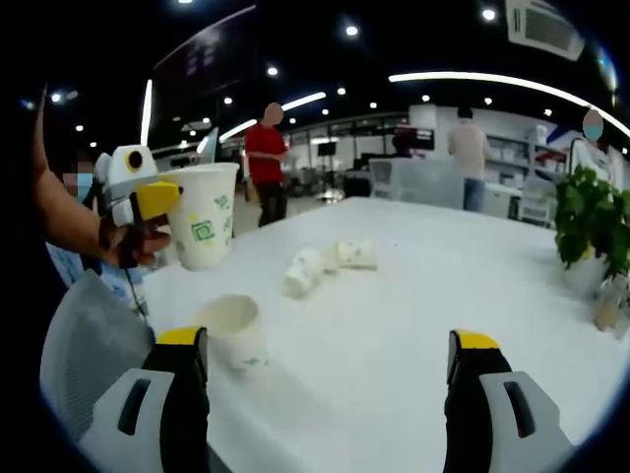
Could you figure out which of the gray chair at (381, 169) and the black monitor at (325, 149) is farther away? The black monitor
